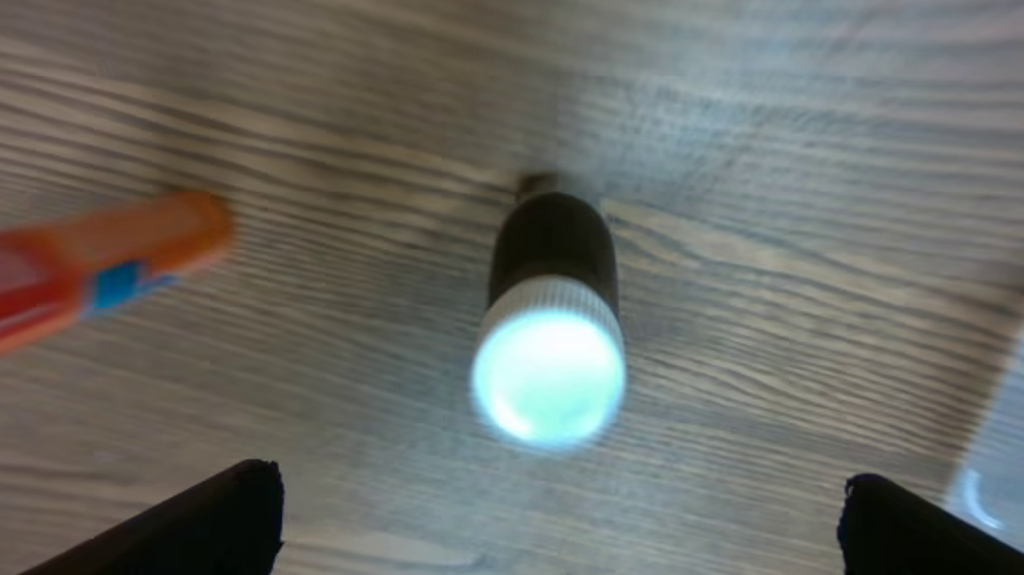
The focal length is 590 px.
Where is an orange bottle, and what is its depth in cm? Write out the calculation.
Position in the image: (64, 268)
Edge pixels: (76, 219), (112, 306)
Size in pixels = √((112 - 76)² + (306 - 219)²) = 94 px
Real size ≈ 2.5 cm
Distance from the camera = focal length · real size / size in pixels = 590 · 2.5 / 94 = 15.7 cm
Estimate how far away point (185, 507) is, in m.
0.074
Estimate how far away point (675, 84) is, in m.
0.197
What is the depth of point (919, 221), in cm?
20.9
